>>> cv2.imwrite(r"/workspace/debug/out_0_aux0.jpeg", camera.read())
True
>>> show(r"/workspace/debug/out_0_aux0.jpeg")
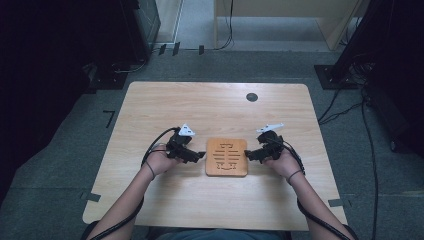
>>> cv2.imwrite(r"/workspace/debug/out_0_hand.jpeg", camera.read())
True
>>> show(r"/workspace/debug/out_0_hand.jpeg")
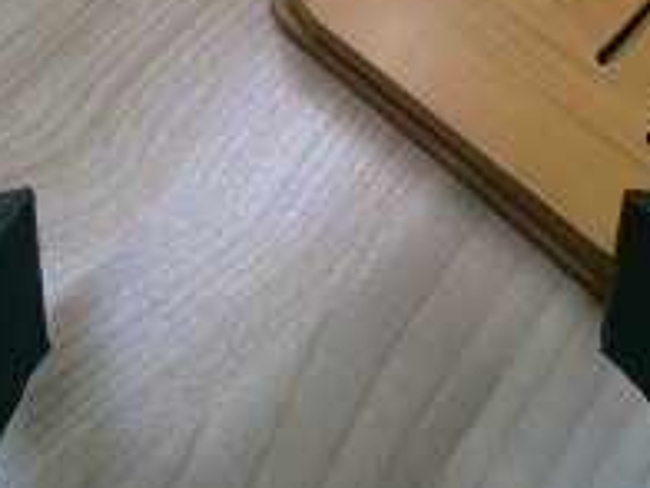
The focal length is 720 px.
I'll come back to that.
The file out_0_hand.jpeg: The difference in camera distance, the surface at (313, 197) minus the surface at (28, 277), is 0.04 metres.
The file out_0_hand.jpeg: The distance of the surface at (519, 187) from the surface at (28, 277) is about 0.08 metres.
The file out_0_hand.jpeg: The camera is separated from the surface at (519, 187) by 0.12 metres.
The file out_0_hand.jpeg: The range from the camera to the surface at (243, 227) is 0.12 metres.
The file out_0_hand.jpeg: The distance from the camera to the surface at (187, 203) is 0.12 metres.
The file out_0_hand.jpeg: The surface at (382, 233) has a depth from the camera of 0.12 metres.
